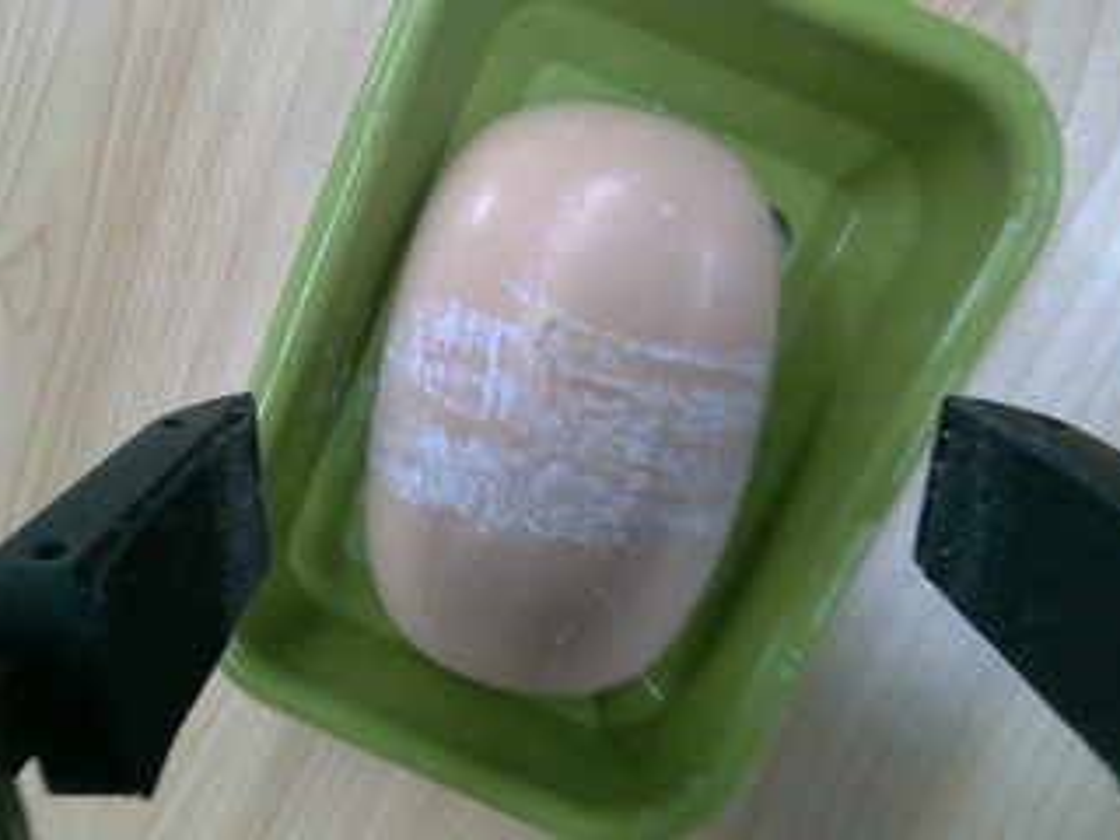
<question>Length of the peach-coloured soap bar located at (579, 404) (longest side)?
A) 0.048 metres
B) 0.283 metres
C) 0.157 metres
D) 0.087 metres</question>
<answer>D)</answer>
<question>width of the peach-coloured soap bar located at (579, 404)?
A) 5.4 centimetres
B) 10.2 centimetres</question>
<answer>A)</answer>
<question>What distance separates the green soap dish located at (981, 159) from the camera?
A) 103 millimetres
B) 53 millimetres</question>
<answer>A)</answer>
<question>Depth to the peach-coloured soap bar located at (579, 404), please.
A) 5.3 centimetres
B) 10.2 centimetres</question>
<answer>B)</answer>
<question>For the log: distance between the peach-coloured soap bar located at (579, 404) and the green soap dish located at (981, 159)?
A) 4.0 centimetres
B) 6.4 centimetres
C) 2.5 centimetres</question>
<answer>B)</answer>
